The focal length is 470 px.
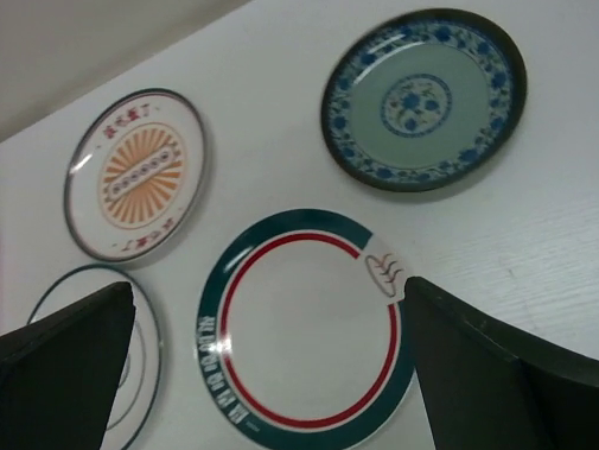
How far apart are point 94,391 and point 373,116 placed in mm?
310

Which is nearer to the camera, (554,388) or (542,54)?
(554,388)

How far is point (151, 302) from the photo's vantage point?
0.415m

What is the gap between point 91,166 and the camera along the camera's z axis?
489 mm

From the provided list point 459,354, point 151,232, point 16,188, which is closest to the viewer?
point 459,354

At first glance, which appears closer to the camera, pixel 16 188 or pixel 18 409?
pixel 18 409

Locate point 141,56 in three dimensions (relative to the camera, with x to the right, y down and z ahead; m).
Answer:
(-0.176, -0.188, 0.518)

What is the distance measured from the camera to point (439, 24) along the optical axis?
366mm

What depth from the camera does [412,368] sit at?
30.4cm

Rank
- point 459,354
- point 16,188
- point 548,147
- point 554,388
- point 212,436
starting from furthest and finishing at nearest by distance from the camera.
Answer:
1. point 16,188
2. point 212,436
3. point 548,147
4. point 459,354
5. point 554,388

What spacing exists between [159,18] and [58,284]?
0.290 meters

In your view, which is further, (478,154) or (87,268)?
(87,268)

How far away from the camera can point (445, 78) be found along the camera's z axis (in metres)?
0.360

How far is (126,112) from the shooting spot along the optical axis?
1.589 ft

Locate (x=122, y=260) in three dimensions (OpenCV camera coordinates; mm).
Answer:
(-164, 33, 429)

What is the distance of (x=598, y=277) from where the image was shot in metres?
0.288

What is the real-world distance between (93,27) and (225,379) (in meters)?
0.374

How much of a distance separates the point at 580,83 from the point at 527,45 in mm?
48

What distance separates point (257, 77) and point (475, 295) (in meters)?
0.272

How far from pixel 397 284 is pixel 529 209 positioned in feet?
0.327

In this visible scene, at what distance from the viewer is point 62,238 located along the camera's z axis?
1.605 ft

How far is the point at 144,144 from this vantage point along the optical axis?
1.545 feet

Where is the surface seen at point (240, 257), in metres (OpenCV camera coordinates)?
(-0.048, 0.026, 0.382)
